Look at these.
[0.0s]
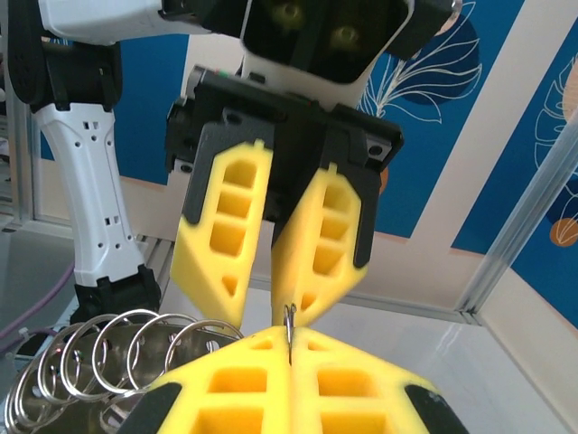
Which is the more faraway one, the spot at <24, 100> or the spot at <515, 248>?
The spot at <515, 248>

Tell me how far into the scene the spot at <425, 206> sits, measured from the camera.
~770mm

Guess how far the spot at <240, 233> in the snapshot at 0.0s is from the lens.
~115mm

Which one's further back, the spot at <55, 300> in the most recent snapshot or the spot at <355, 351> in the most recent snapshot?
The spot at <55, 300> in the most recent snapshot

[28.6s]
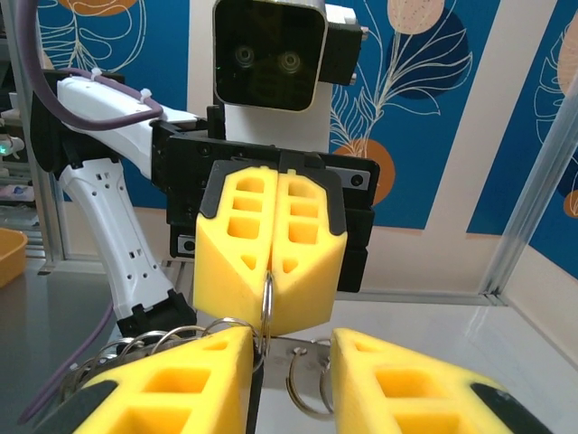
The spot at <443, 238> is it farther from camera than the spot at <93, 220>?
Yes

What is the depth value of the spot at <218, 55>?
~137mm

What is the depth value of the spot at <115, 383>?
~63mm

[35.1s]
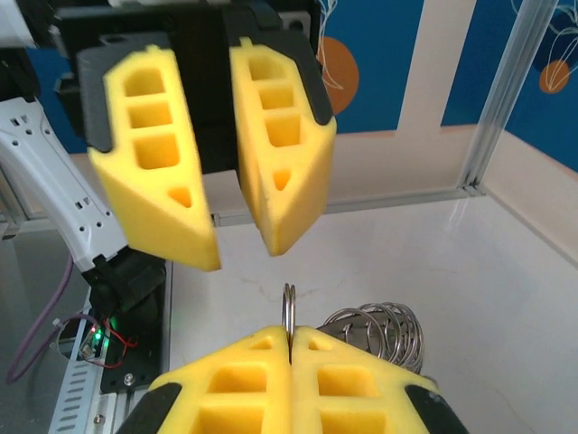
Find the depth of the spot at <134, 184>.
~83mm

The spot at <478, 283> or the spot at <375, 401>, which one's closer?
The spot at <375, 401>

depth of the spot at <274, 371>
~68mm

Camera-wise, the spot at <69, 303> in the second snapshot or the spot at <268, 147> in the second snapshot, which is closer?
The spot at <268, 147> in the second snapshot

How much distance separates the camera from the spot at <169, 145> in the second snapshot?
~154mm

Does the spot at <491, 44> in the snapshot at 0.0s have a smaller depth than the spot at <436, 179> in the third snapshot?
Yes

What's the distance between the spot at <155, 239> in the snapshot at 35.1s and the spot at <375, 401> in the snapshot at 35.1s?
~63mm

